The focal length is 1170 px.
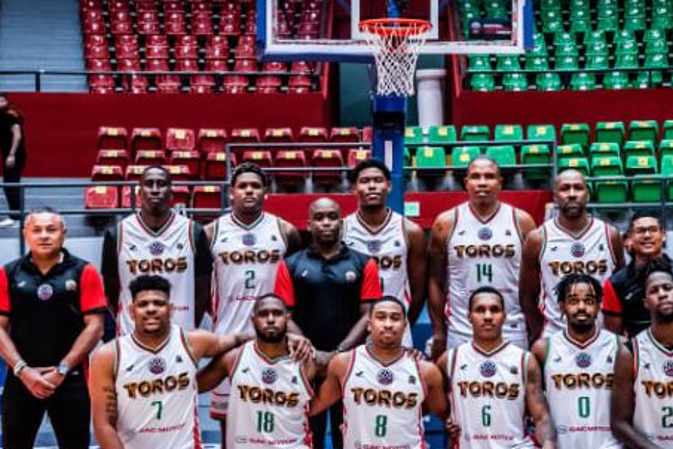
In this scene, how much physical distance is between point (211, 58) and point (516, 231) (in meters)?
12.7

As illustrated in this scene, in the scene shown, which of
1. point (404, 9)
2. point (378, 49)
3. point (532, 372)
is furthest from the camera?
point (404, 9)

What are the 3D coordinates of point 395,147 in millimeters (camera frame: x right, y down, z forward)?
(496, -635, 9754)

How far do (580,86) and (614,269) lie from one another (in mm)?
10975

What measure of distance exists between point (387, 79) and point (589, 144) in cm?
558

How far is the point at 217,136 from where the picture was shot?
14.5 meters

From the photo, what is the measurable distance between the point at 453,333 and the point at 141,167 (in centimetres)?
764

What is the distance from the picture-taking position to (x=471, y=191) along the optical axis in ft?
19.4

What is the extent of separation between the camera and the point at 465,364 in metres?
5.17

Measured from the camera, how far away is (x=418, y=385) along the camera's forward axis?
201 inches

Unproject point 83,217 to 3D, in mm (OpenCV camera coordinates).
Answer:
(-2781, -70, 13086)

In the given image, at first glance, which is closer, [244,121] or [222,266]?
[222,266]

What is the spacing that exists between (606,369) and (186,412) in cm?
185

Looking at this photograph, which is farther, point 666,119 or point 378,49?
point 666,119

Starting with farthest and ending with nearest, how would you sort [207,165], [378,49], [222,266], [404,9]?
[207,165], [404,9], [378,49], [222,266]

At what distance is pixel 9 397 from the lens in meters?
5.56

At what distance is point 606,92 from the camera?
51.8 feet

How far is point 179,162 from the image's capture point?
1350 cm

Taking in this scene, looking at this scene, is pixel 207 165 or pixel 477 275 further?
pixel 207 165

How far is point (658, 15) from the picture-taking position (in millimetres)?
18530

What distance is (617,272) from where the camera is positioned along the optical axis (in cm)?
571

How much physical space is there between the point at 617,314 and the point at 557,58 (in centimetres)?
1257

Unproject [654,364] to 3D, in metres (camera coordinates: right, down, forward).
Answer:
(1.36, 0.60, 4.92)
